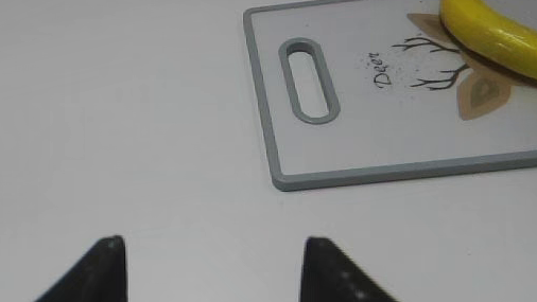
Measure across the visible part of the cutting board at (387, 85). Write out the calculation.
Actual size ~ 21.9 cm
Endpoints: (258, 99), (511, 73)
Apparent size = sqrt((511 - 258)**2 + (99 - 73)**2) = 254 px
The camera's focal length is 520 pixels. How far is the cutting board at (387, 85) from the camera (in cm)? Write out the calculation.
Distance from the camera = focal length * actual size / apparent size = 520 * 21.9 / 254 = 44.8 cm
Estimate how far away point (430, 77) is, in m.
0.463
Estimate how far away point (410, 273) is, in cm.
35.7
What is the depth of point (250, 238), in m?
0.385
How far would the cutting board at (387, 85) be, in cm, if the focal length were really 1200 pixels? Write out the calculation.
Distance from the camera = focal length * actual size / apparent size = 1200 * 21.9 / 254 = 103.5 cm
